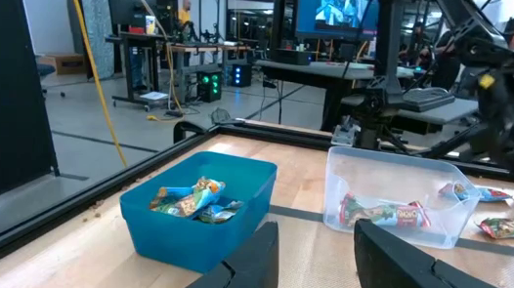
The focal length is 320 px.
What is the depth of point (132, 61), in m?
3.665
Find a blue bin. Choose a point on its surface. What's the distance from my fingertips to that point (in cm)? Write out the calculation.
Where the fingertips would meet: at (314, 230), depth ≈ 11.0 cm
Blue bin: at (181, 241), depth ≈ 31.6 cm
Forward = object depth − fingertip depth = 31.6 − 11.0 = 20.6 cm
Right of the fingertips ≈ -11.4 cm
Down from the fingertips ≈ 4.7 cm
Straight-line distance = √(forward² + right² + down²) = √(20.6² + (-11.4)² + 4.7²) = 24.0 cm
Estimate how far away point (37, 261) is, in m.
0.319
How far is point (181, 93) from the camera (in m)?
4.031
